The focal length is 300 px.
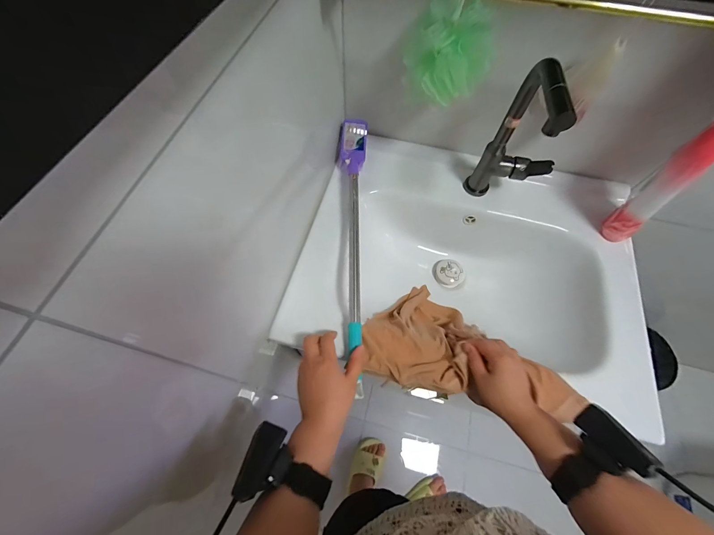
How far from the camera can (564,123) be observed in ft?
1.108

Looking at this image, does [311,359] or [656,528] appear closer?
[656,528]

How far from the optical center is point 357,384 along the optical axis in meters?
0.442

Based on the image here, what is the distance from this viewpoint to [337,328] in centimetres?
50.5

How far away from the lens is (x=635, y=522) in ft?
0.912

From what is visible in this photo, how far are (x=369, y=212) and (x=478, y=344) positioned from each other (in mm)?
332

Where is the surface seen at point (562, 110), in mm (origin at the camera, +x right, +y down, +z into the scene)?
(229, -175, 337)

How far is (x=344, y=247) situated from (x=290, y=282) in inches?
4.82

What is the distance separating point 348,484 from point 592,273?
1106 mm

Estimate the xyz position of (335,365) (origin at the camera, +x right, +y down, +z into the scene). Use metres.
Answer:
(-0.030, 0.135, 0.418)

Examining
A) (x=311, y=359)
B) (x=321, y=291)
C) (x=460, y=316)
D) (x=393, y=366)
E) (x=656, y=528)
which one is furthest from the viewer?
(x=460, y=316)

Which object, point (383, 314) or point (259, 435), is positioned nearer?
point (259, 435)

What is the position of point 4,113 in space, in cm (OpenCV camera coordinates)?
(-35.3, -15.4, 30.3)

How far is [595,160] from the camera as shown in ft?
2.150

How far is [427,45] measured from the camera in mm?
418

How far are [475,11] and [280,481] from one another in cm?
61.6

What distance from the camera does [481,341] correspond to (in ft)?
1.524

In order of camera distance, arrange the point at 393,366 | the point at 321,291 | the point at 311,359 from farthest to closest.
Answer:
the point at 321,291, the point at 393,366, the point at 311,359

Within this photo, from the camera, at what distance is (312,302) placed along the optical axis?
531mm

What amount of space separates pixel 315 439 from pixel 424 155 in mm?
588

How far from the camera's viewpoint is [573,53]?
47.4 centimetres

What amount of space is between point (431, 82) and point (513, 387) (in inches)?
17.55

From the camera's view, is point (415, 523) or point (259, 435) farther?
point (259, 435)
